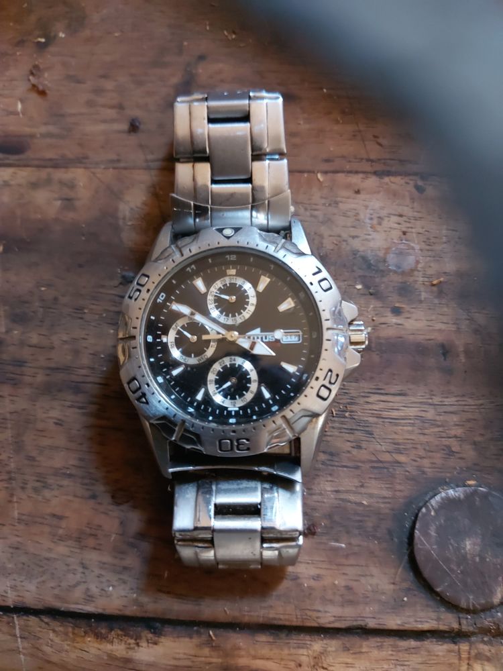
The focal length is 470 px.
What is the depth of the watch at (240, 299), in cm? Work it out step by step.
Edge pixels: (283, 108), (172, 536)
Real size ≈ 9.3 cm
Size in pixels = √((283 − 172)² + (536 − 108)²) = 442 px
Distance = focal length × real size / size in pixels = 470 × 9.3 / 442 = 9.9 cm
